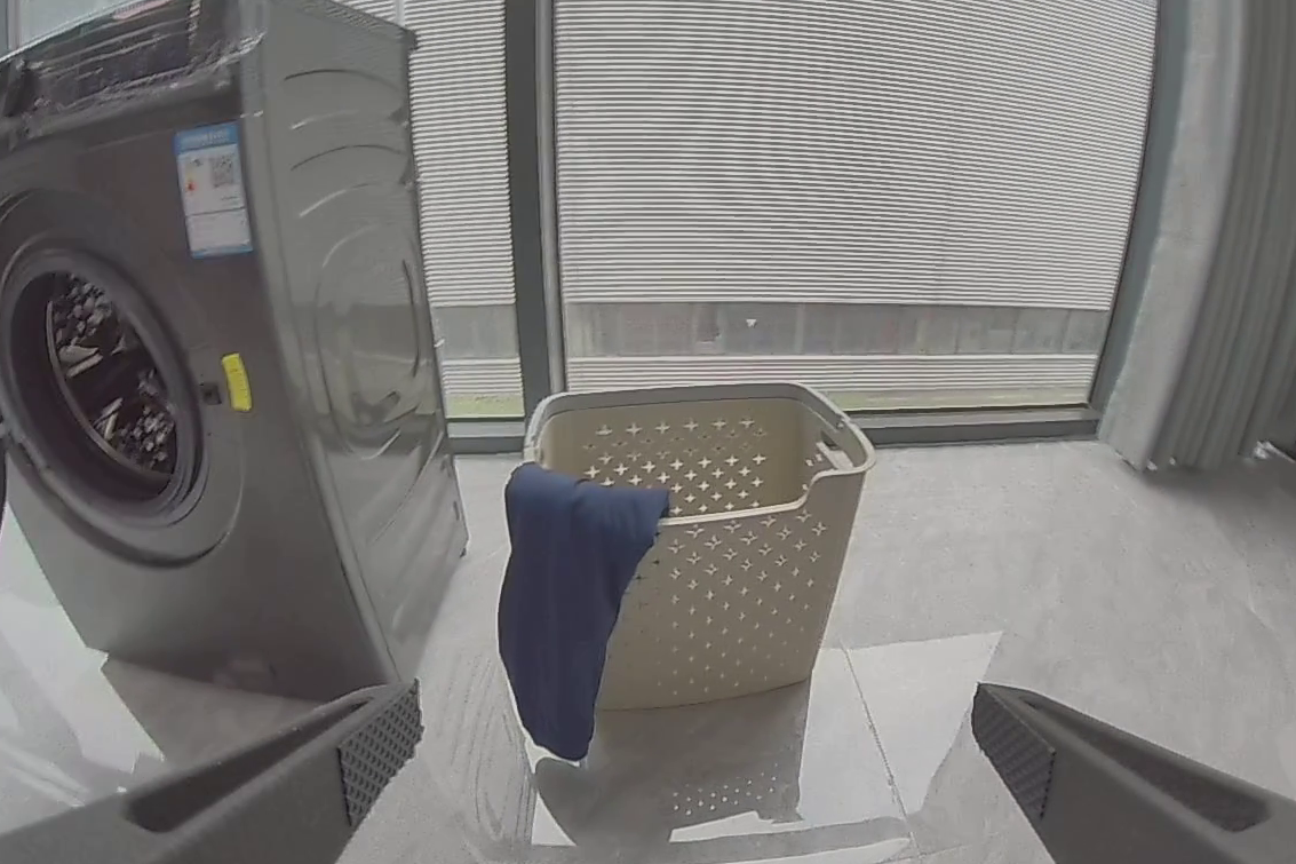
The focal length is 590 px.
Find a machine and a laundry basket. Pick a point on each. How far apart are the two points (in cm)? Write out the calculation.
Machine: at (180, 340), depth ≈ 46.8 cm
Laundry basket: at (729, 603), depth ≈ 64.5 cm
Difference in the image plane ≈ 61.1 cm
Depth difference = 64.5 − 46.8 = 17.7 cm
Distance = √(difference in the image plane² + depth difference²) = √(61.1² + 17.7²) = 63.6 cm
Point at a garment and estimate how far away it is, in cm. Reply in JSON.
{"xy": [583, 541], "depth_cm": 53.2}
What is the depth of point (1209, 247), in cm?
97.4
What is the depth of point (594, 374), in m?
1.339
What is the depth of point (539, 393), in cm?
118.5
